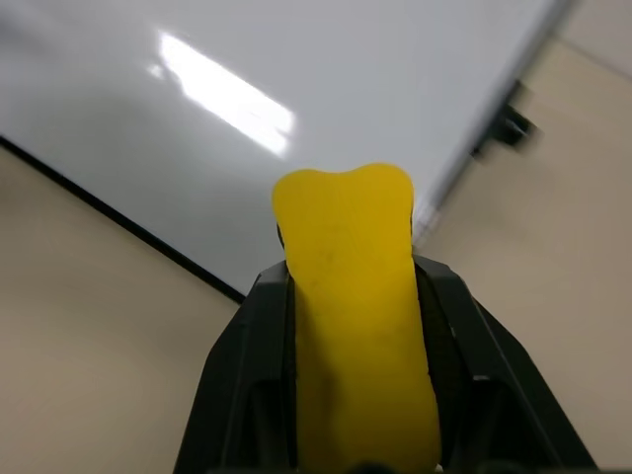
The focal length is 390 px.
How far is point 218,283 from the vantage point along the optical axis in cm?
17.3

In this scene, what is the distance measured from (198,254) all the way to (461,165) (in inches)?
4.78

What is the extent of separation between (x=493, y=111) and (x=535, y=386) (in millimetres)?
135

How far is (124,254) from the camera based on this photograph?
174 mm

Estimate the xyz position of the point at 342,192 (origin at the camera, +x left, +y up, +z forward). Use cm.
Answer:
(-0.7, 1.1, 9.3)

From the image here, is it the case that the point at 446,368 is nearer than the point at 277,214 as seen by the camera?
Yes

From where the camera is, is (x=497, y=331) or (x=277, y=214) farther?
(x=277, y=214)

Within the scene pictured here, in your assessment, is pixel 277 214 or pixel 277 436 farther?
pixel 277 214

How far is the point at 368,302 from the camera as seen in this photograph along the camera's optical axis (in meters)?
0.080

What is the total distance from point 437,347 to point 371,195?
0.038m

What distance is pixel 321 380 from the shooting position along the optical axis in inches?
2.97

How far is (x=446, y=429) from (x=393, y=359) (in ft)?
0.048

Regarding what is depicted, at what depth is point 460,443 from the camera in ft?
0.213

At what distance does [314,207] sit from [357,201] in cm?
1.0

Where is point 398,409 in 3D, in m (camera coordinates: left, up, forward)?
(-0.016, -0.032, 0.071)

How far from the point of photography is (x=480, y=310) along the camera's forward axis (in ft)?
0.236

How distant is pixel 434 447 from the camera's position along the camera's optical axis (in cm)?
6.9

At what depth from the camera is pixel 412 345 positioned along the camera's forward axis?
7.6 centimetres

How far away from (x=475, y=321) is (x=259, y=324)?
39 mm

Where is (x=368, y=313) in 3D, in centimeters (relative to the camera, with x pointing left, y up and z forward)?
(-1.2, -1.6, 7.9)

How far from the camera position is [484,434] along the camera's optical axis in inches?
2.49
